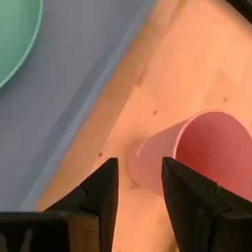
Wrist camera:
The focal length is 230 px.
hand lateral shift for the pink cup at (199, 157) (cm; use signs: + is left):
-6.7
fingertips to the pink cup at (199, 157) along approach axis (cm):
9.4
